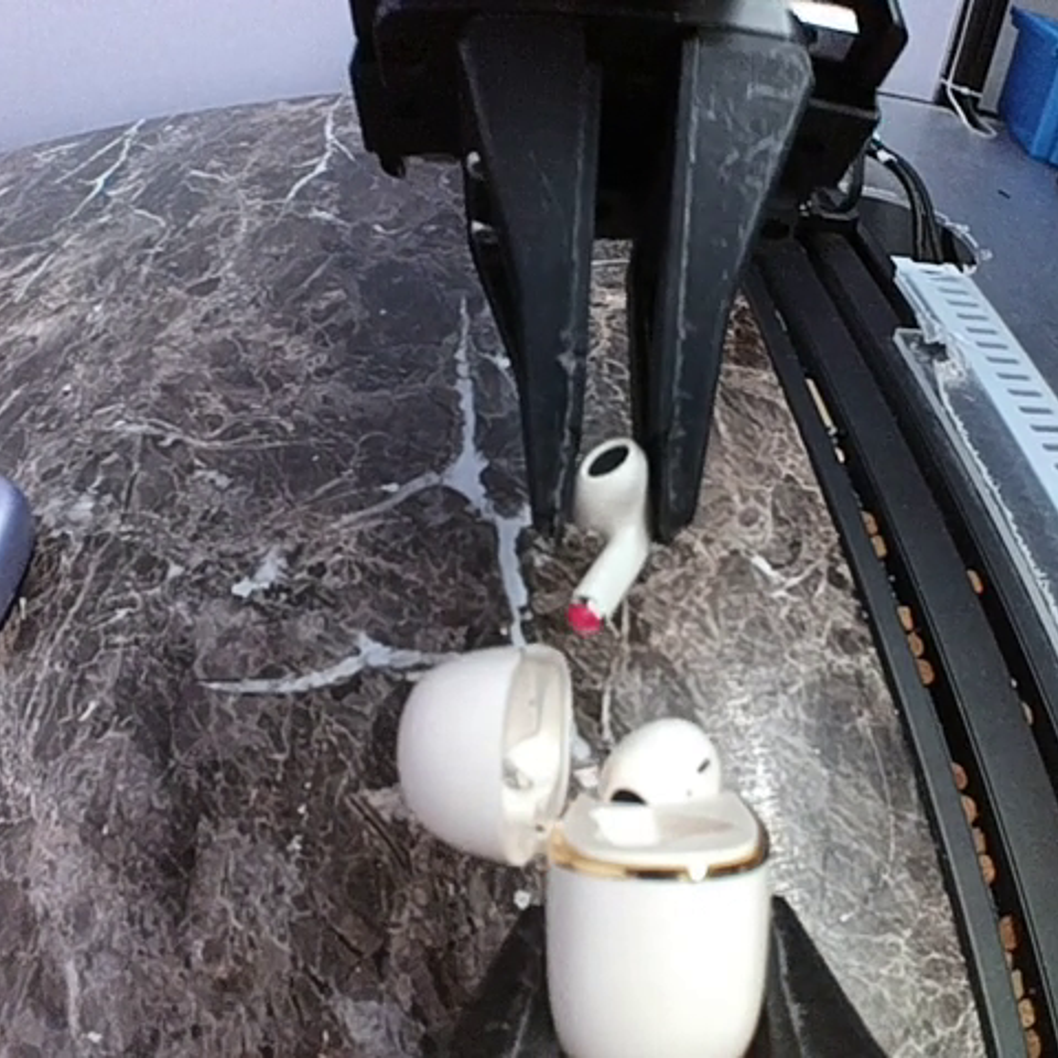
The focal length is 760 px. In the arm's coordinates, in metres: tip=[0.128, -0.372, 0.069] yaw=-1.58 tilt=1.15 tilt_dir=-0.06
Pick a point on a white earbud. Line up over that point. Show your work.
White earbud: pixel (609, 494)
Going straight down, the gripper lands at: (657, 933)
Offset right in the image: about -0.010 m
Offset up in the image: about 0.056 m
Image right, in the arm's axes = (cos(yaw), sin(yaw)) = (cos(-1.58), sin(-1.58)) = (-0.009, -1.000)
Image up, in the arm's axes = (-sin(yaw), cos(yaw)) = (1.000, -0.009)
Move = offset right * image right + offset up * image up = -0.010 * (-0.009, -1.000) + 0.056 * (1.000, -0.009) = (0.056, 0.009) m
Goal = tip + move = (0.128, -0.372) + (0.056, 0.009) = (0.184, -0.363) m
Length of the move = sqrt(0.056^2 + 0.009^2) = 0.057 m
Already lined up (within 0.02 m)? 0.057 >= 0.02, so no
